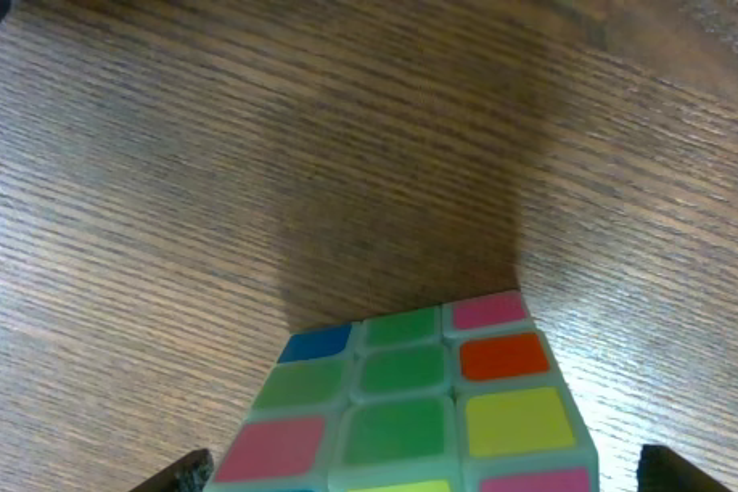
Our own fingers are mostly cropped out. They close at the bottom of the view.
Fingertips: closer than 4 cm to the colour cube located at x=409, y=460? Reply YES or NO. YES
